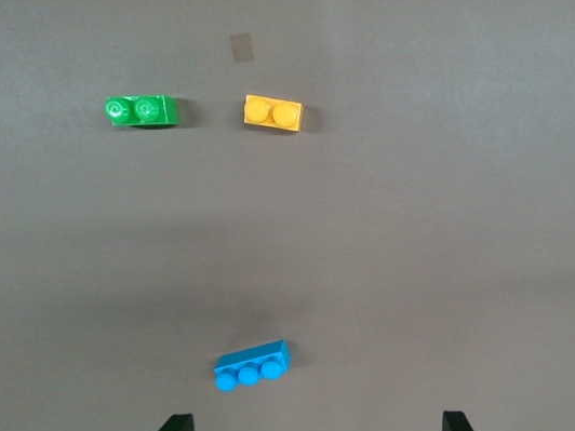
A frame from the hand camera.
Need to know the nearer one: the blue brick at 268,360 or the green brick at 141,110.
The green brick
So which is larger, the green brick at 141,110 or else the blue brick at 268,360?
The blue brick
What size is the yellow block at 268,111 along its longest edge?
0.063 metres
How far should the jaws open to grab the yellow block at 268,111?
0.031 metres
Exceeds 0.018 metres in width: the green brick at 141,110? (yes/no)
Yes
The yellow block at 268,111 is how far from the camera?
0.475 metres
